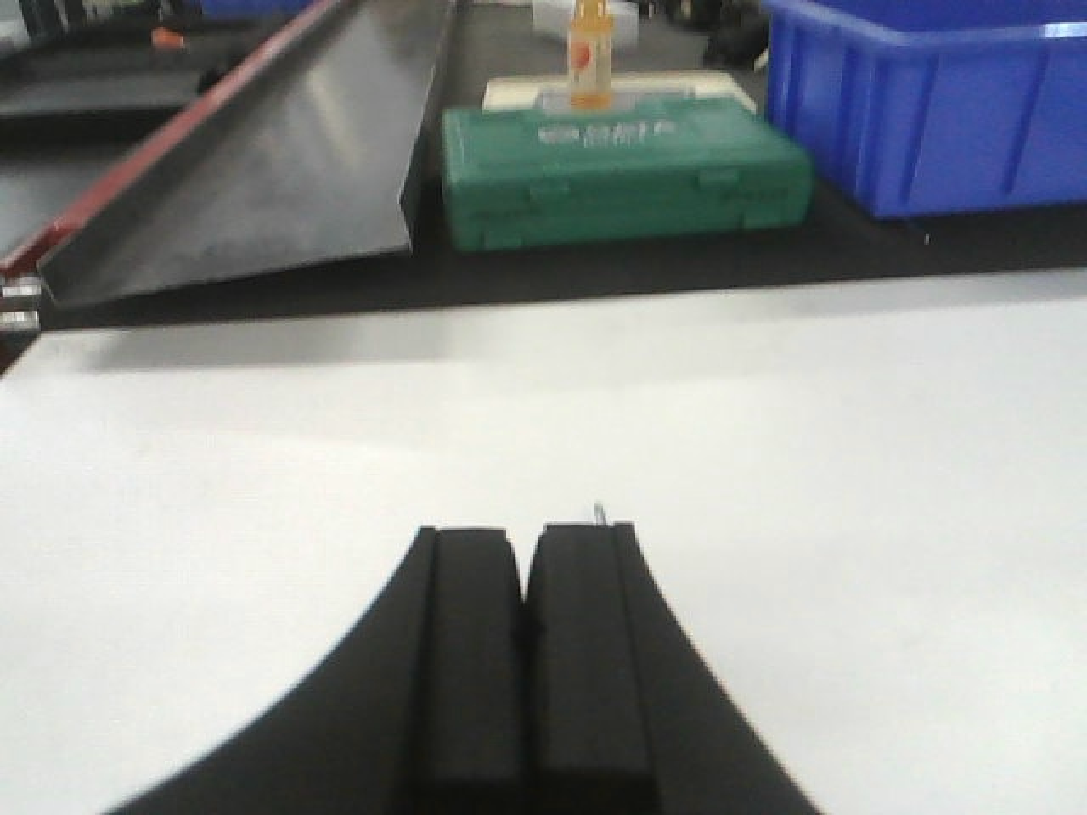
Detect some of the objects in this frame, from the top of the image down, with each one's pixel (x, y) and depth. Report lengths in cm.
1. orange bottle: [590, 50]; 117.7 cm
2. blue plastic bin: [909, 107]; 75.5 cm
3. green plastic case: [517, 179]; 75.4 cm

